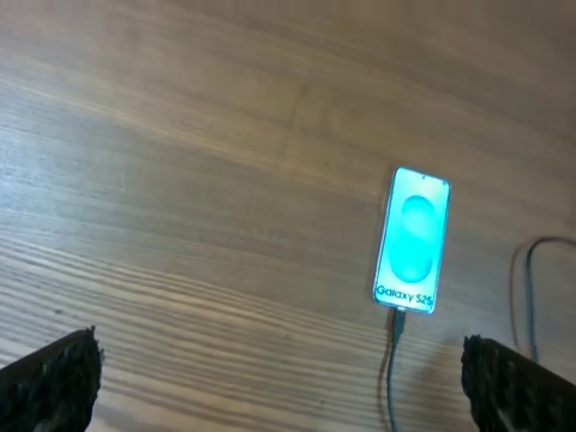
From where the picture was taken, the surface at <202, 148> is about 37.4 centimetres away.
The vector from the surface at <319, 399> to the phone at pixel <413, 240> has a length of 18.5 centimetres.
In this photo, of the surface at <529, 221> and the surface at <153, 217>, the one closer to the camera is the surface at <153, 217>.
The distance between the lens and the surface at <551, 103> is 49.5 centimetres.
